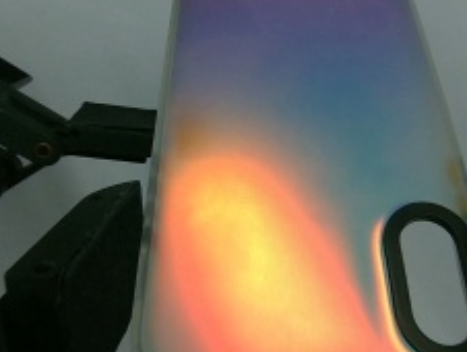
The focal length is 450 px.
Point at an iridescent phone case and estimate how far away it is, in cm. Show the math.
Pixel: (306, 160)
Edge pixels: (153, 167), (459, 158)
Span in pixels = sqrt((459 - 153)^2 + (167 - 158)^2) = 306 px
Physical span: about 6.1 cm
Depth = focal length * physical span / span in pixels = 450 * 6.1 / 306 = 9.0 cm
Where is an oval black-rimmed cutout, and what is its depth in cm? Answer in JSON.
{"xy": [420, 212], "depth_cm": 8.4}
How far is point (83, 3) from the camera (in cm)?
34.6
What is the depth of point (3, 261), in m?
0.27
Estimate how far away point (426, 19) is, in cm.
33.7
